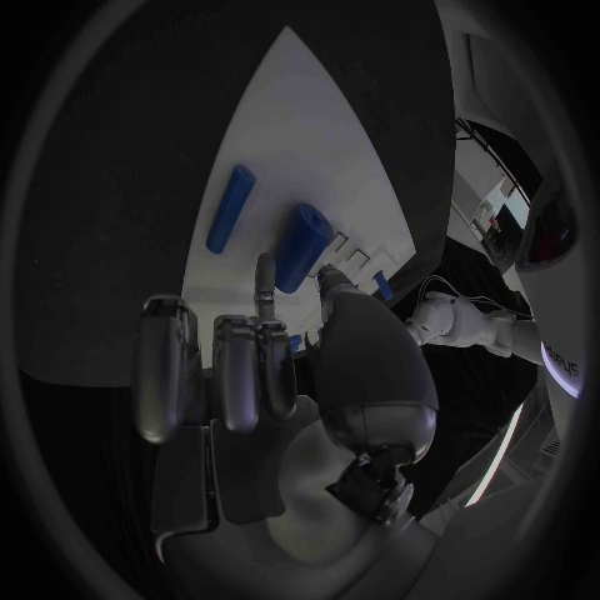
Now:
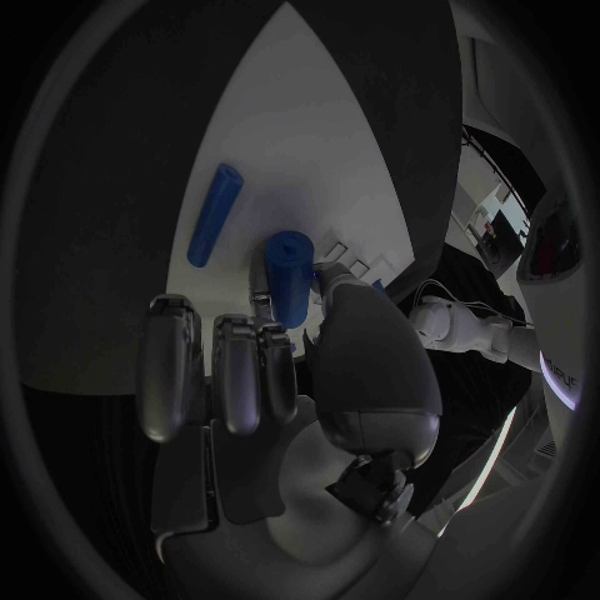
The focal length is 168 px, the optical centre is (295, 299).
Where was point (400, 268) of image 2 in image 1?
[402, 260]
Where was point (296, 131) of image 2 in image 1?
[301, 137]
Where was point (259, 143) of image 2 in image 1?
[269, 147]
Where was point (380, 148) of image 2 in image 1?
[376, 147]
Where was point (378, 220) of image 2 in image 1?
[377, 213]
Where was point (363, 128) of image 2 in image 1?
[359, 131]
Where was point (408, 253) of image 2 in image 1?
[409, 246]
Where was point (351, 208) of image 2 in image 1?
[351, 202]
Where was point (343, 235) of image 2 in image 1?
[343, 226]
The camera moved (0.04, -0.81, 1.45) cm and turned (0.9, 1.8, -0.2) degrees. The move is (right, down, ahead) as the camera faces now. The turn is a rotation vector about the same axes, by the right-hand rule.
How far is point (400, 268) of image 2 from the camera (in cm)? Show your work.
In image 1: (402, 260)
Lens distortion: too large to triangulate
Depth by eye: about 28.8 cm
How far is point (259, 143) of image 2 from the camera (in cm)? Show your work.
In image 1: (269, 147)
Lens distortion: too large to triangulate
Depth by eye: about 6.6 cm
